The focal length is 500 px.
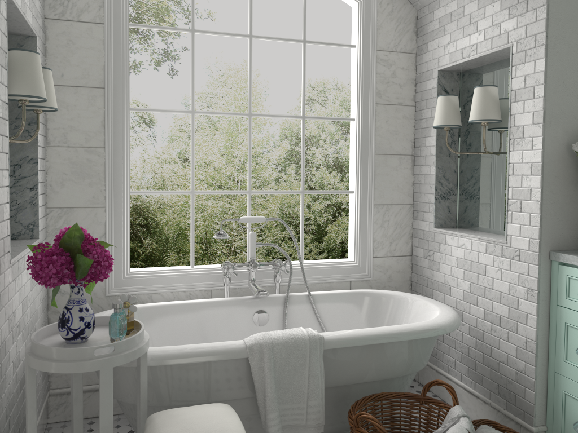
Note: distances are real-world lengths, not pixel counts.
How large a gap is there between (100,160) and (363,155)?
5.82 feet

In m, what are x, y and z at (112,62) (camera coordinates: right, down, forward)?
(-1.08, -0.81, 3.05)

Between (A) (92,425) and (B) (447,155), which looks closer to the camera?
(A) (92,425)

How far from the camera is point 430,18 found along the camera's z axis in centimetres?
352

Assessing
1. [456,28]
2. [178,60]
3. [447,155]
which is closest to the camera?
[456,28]

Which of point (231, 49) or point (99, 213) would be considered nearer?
point (99, 213)

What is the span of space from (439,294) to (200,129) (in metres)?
5.74

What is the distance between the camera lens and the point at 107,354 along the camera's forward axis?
1803mm

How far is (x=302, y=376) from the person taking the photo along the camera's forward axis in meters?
2.28

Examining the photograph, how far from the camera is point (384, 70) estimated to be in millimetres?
3612

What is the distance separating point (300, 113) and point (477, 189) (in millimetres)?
5749

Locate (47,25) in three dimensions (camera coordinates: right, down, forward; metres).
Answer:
(-1.42, -1.00, 2.93)

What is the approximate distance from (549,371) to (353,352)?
107cm

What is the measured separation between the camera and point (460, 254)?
320 cm

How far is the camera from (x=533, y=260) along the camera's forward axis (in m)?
2.63

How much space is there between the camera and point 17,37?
2642 mm

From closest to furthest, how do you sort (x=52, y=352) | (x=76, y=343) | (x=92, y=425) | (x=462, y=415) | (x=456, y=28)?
(x=52, y=352) → (x=76, y=343) → (x=462, y=415) → (x=92, y=425) → (x=456, y=28)

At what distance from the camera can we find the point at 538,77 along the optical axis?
2.59m

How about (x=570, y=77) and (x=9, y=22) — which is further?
(x=570, y=77)

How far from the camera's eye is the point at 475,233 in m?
3.20

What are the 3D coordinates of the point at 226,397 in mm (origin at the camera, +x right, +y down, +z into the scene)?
(-289, 939, 2318)

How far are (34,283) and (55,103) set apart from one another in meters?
0.93

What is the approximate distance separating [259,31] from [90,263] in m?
7.34
